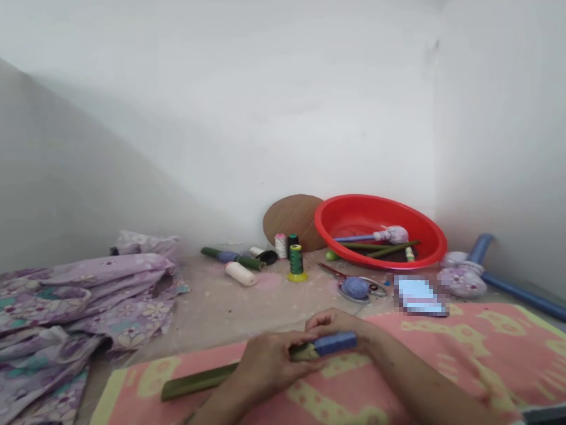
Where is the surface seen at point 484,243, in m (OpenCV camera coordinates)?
(0.546, 0.113, 0.587)

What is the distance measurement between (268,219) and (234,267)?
0.798ft

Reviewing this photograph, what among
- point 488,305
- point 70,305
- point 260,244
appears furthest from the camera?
point 260,244

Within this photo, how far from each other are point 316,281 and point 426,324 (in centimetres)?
26.2

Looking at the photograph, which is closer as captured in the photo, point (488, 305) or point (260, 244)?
point (488, 305)

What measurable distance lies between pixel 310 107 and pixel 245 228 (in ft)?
2.124

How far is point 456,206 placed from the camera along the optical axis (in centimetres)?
87.2

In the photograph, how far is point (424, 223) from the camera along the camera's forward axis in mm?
703

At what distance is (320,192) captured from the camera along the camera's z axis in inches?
32.79

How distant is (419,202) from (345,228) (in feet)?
1.116

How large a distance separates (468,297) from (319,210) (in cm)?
44.2

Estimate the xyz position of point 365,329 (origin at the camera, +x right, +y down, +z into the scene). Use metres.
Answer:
(0.130, 0.244, 0.346)

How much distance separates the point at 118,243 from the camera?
0.546m

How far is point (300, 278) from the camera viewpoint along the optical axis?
0.622 meters

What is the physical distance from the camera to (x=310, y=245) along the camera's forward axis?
33.63 inches

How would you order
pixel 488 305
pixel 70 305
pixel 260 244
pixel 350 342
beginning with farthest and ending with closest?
1. pixel 260 244
2. pixel 488 305
3. pixel 70 305
4. pixel 350 342

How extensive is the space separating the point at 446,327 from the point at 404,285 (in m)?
0.140

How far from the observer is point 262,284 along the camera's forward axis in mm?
599

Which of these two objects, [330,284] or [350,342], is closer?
[350,342]

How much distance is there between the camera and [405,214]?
0.721m

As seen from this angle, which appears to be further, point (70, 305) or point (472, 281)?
point (472, 281)

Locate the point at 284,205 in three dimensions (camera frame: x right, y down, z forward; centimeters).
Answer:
(0.5, -3.4, 79.1)

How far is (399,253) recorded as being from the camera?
2.267 feet
